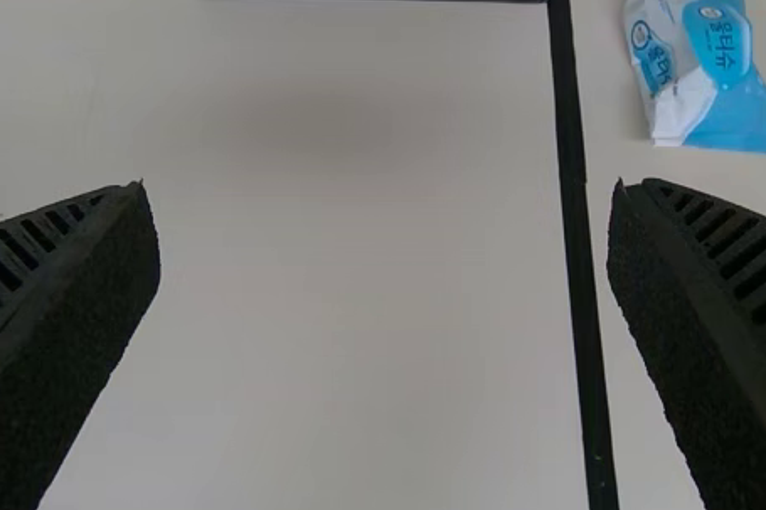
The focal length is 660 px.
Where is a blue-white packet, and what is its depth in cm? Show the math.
Position in the image: (707, 98)
Opposite edges: (639, 84), (752, 56)
Size in pixels = sqrt((752 - 639)^2 + (84 - 56)^2) = 116 px
Real size: about 7.9 cm
Distance = focal length * real size / size in pixels = 660 * 7.9 / 116 = 44.9 cm
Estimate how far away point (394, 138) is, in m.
0.486
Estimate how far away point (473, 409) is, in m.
0.407
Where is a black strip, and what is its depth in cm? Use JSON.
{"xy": [561, 44], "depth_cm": 52.3}
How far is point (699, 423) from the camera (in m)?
0.080
